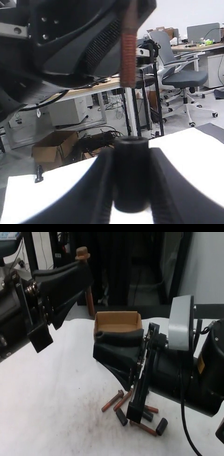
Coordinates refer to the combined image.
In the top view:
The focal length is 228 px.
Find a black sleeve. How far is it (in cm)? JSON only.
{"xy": [131, 184], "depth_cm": 10.4}
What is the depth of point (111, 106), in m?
3.525
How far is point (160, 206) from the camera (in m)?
0.087
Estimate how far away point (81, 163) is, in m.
0.689
